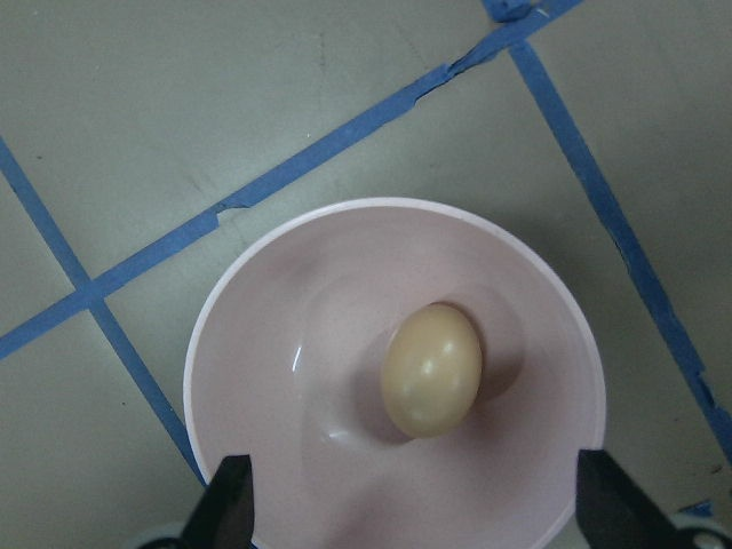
Robot, is the egg under 1 inch from your finger tips?

No

